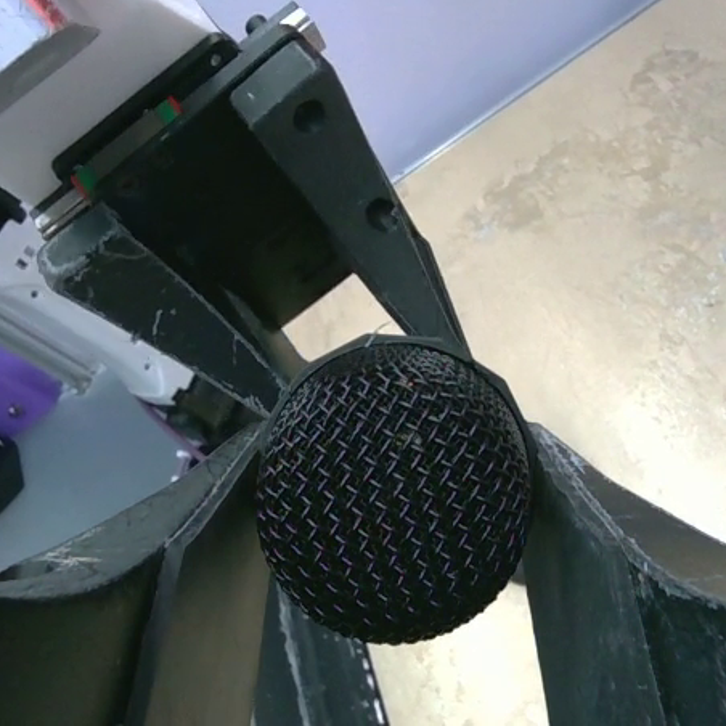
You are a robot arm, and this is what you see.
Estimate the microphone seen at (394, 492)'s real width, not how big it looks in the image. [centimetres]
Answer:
4.3 centimeters, roughly.
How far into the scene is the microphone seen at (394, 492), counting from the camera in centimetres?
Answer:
10.5 centimeters, roughly.
